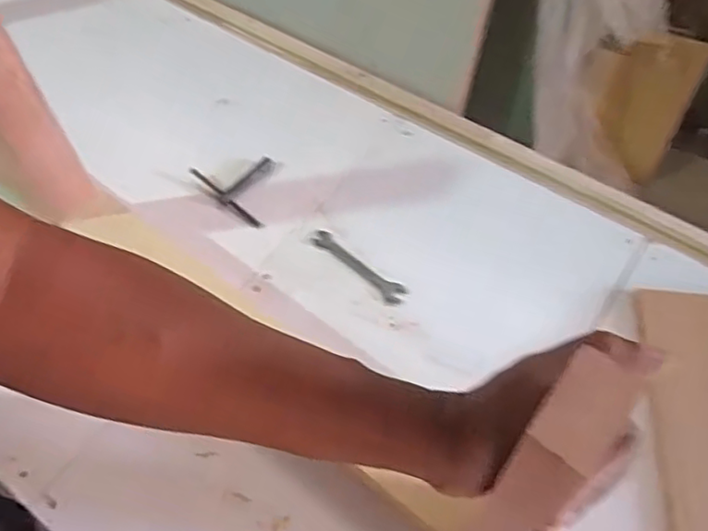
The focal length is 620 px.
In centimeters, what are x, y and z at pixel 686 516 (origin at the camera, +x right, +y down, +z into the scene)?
(26.5, 20.0, 49.4)

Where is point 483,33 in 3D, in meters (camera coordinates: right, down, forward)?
(0.367, -0.654, 1.747)

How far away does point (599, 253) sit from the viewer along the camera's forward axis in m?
0.632

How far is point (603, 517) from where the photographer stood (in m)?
0.487

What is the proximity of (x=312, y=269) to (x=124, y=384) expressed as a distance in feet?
1.114

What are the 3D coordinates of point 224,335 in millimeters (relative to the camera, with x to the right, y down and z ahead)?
(-67, 36, 320)

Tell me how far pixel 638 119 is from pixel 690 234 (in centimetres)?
122.0

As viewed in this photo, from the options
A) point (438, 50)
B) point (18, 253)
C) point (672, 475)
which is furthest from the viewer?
point (438, 50)

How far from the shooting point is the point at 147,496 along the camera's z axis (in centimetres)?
50.8

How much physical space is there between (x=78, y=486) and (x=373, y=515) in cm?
24.7

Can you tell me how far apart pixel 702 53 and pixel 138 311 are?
1648 millimetres

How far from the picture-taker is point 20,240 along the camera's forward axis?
28.9 cm

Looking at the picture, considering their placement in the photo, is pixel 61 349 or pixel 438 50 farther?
pixel 438 50

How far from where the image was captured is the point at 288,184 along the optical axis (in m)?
0.683

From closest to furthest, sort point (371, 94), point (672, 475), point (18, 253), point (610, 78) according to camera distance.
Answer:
point (18, 253) < point (672, 475) < point (371, 94) < point (610, 78)

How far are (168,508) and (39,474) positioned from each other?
0.380ft

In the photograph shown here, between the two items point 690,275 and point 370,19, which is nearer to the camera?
point 690,275

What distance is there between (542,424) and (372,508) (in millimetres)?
295

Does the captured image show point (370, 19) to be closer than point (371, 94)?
No

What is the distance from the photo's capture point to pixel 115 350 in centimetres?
29.1

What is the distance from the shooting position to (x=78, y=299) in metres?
0.287

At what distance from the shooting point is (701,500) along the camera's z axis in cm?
49.2

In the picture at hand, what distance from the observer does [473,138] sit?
734mm
